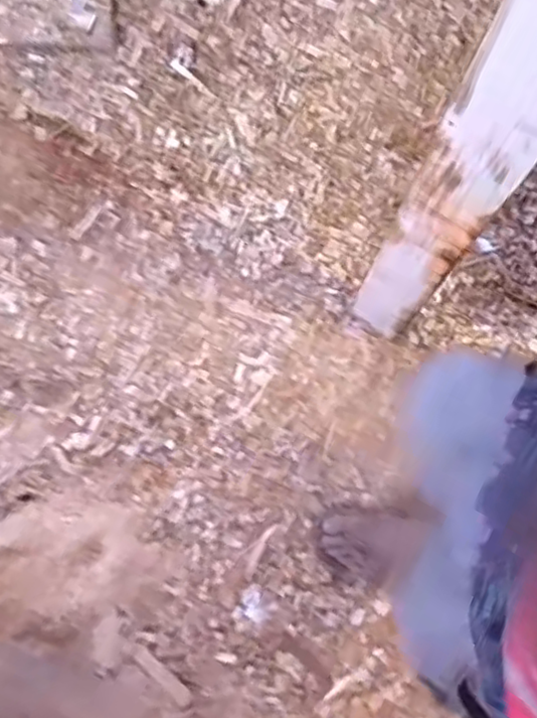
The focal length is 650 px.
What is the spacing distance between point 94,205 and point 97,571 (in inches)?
26.02

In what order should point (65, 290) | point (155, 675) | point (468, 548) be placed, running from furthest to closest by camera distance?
point (65, 290) > point (155, 675) > point (468, 548)

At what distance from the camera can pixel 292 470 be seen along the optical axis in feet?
4.16

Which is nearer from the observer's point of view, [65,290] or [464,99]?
[464,99]

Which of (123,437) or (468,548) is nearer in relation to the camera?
(468,548)

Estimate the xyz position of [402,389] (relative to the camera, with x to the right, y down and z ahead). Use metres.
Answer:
(0.269, 0.056, 1.278)

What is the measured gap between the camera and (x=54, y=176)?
4.188ft

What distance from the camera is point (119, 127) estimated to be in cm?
122.6

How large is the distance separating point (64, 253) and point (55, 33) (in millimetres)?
395

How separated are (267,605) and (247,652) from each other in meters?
0.08

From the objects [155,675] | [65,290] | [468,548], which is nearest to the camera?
[468,548]

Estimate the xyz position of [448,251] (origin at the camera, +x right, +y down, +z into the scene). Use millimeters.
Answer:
(245, -148, 855)

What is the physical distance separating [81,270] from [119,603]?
605 mm

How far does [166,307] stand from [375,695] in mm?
805

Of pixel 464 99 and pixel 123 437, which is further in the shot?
pixel 123 437

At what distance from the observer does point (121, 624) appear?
1208 mm

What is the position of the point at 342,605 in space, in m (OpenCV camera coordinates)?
(0.142, 0.446, 1.240)

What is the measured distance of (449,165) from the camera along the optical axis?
2.261ft

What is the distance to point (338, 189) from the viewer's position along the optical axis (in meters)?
1.25

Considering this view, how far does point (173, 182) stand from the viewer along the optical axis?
49.32 inches

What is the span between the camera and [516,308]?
49.54 inches

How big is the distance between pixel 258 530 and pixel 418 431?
35.4cm

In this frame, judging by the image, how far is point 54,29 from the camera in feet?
3.73
